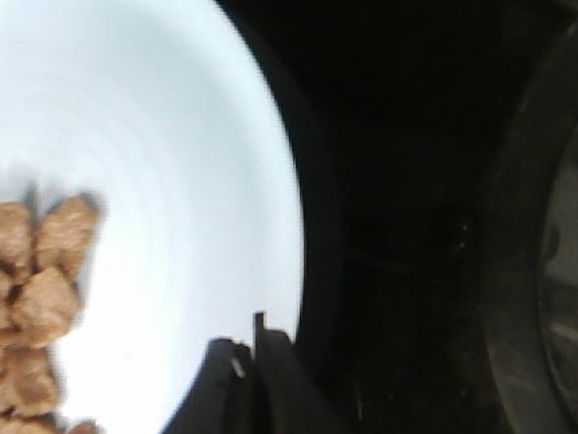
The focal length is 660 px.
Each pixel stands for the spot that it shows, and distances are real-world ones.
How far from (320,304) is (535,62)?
0.079 metres

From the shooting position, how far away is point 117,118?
187 mm

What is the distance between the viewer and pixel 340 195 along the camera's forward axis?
6.82 inches

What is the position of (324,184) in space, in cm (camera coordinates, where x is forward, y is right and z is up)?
(17.4, 0.9, 0.8)

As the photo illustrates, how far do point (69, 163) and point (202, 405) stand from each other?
123 millimetres

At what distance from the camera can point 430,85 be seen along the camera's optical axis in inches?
6.59

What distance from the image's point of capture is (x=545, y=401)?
0.500 ft

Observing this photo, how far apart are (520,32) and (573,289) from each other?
61 millimetres

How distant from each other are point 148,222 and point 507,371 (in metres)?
0.099

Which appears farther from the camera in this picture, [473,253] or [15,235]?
[15,235]

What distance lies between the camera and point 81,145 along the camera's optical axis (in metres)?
0.190

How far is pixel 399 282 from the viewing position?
6.67 inches

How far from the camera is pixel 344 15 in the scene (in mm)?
172

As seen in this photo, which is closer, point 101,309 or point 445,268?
point 445,268

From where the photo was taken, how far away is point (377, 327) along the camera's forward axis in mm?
171

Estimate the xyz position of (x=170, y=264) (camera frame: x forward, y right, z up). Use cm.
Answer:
(18.3, -3.3, -1.3)

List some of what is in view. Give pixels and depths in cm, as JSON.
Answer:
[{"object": "plate", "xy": [81, 74], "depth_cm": 18.9}]
